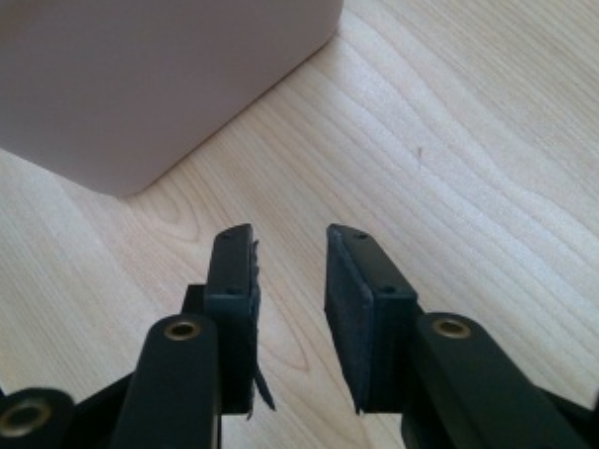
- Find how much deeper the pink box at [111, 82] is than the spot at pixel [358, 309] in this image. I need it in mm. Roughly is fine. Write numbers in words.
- forty millimetres
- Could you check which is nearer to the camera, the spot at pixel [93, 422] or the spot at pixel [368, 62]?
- the spot at pixel [93, 422]
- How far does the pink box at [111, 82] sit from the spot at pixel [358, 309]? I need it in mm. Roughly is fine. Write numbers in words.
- ninety-seven millimetres
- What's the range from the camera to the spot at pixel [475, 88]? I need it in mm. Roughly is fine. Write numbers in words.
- two hundred three millimetres
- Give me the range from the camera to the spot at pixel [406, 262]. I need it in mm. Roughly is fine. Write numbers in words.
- one hundred ninety millimetres
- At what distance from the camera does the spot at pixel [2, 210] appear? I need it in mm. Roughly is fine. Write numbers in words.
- two hundred millimetres
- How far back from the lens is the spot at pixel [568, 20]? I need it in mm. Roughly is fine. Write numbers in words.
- two hundred seven millimetres
